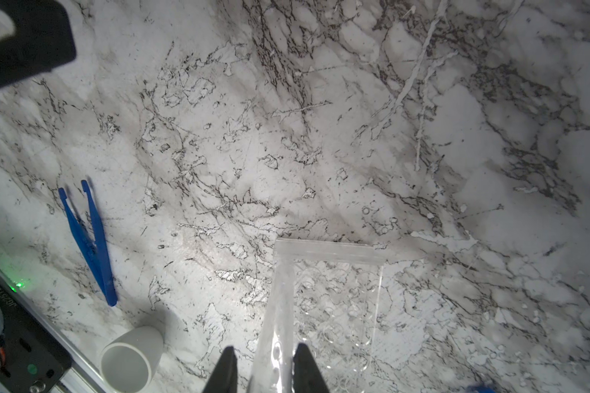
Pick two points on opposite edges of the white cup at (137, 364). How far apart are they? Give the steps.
True size ≈ 4.4 cm
Edges: (118, 337), (149, 381)
Apparent size = √((149 - 118)² + (381 - 337)²) = 54 px
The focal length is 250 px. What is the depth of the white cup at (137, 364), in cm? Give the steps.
Distance = focal length · true size / apparent size = 250 · 4.4 / 54 = 20.4 cm
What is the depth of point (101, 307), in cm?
24.0
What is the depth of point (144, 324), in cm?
23.7
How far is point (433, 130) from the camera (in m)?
0.186
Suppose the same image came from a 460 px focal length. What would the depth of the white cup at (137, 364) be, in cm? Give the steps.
Distance = focal length · true size / apparent size = 460 · 4.4 / 54 = 37.5 cm
